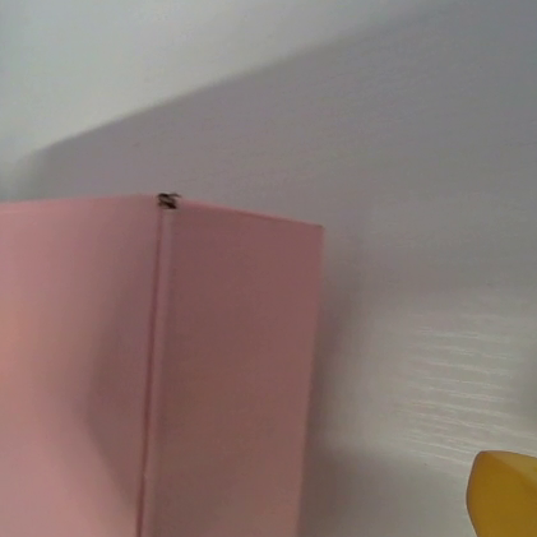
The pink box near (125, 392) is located 2.5 cm from the end effector's fingertips.
